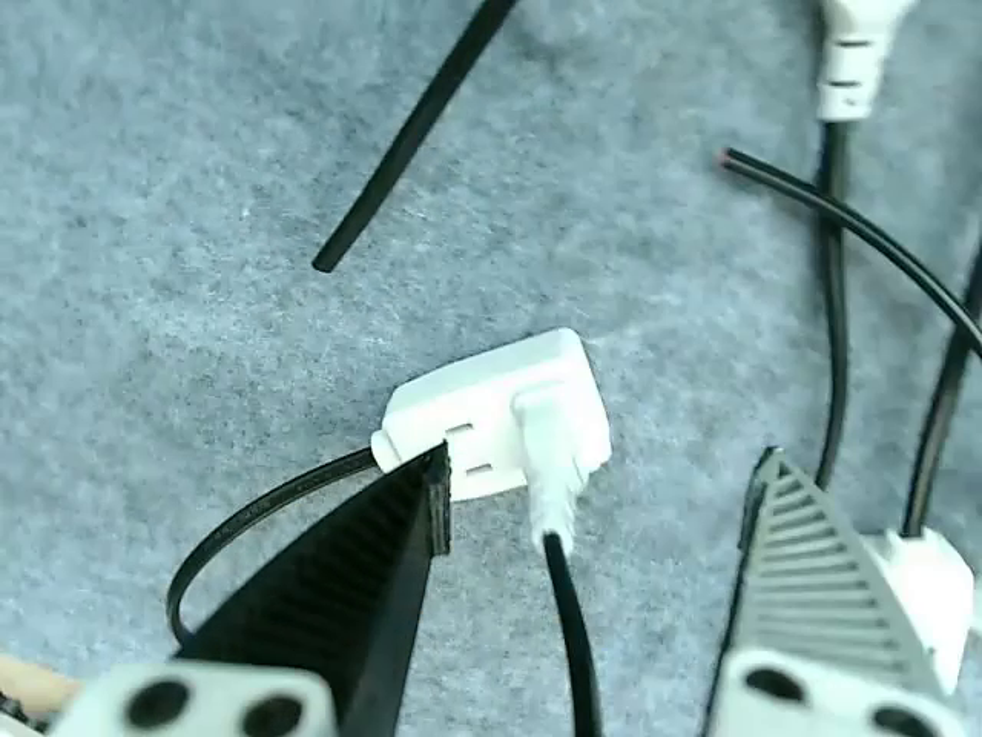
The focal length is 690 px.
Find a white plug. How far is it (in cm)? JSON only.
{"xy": [468, 403], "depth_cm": 16.3}
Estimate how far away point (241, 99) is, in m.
0.147
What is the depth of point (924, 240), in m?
0.154
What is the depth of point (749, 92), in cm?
14.0
